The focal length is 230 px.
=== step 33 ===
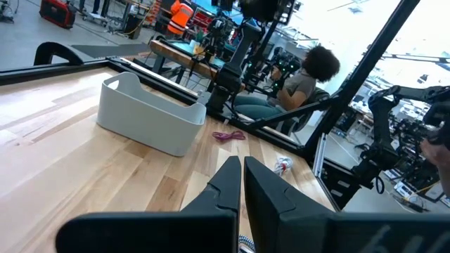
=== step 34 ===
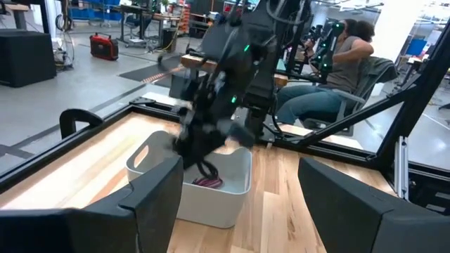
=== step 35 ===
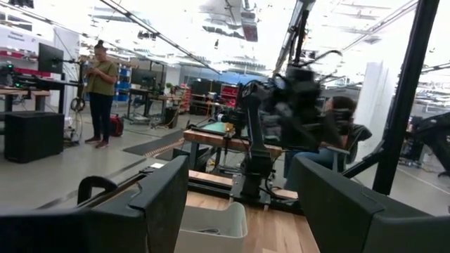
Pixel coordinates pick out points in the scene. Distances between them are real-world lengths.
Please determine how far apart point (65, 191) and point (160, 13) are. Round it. approx. 402 cm
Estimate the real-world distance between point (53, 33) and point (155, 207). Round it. approx. 550 cm
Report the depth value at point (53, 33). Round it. approx. 418 cm
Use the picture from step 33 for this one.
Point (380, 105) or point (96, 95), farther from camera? point (380, 105)
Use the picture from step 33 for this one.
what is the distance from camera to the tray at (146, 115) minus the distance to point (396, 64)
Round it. approx. -328 cm
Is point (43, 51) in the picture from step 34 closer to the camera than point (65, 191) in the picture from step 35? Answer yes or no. no
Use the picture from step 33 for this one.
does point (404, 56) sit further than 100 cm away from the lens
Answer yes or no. yes
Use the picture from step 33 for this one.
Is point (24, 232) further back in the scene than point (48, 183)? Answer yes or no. no
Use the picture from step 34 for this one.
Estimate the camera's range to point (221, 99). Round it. approx. 32 cm
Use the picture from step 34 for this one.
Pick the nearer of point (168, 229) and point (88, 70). point (168, 229)
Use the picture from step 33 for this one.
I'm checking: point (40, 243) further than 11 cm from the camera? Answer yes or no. yes
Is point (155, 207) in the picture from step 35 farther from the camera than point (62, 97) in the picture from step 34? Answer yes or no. no
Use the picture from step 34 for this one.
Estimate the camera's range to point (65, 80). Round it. approx. 302 cm
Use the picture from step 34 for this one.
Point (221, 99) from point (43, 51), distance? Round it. approx. 348 cm
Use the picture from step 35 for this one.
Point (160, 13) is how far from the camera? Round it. approx. 480 cm
